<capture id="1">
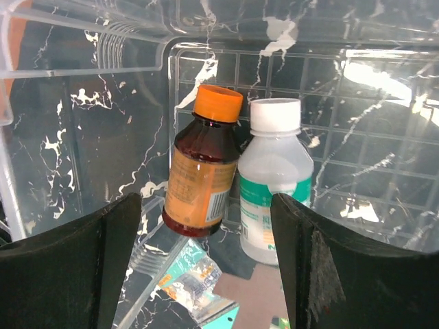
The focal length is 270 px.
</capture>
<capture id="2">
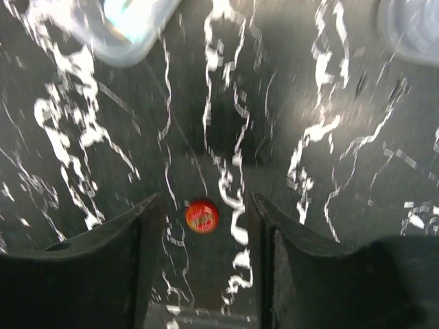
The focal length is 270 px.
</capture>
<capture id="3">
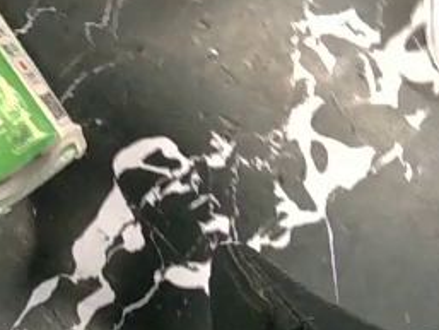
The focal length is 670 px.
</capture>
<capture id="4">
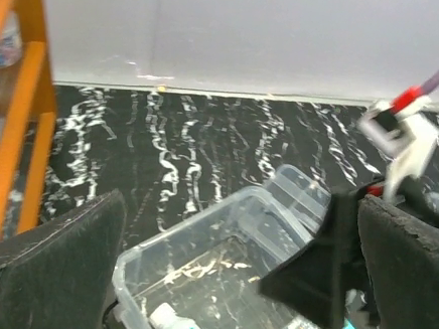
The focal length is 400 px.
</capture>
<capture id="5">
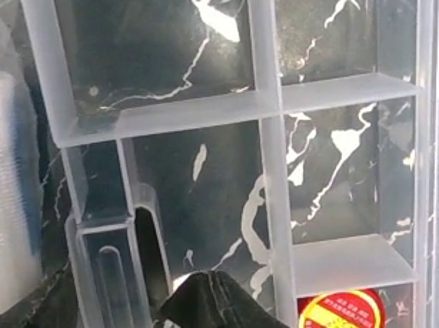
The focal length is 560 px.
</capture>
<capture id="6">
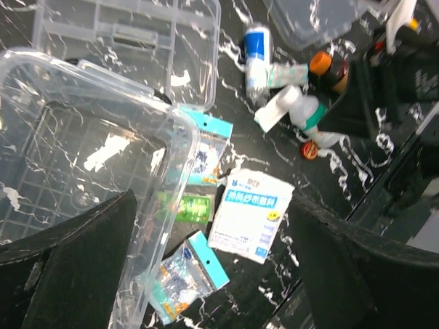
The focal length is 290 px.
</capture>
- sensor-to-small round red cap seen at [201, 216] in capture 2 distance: 212mm
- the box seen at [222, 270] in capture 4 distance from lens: 556mm
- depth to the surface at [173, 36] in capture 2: 162mm
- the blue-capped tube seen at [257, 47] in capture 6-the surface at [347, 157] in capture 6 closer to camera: the blue-capped tube seen at [257, 47] in capture 6
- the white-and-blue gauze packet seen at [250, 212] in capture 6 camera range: 375mm
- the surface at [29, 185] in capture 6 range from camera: 305mm
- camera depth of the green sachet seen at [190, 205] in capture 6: 343mm
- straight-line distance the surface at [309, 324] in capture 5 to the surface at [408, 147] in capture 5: 56mm
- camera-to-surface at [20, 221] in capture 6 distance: 301mm
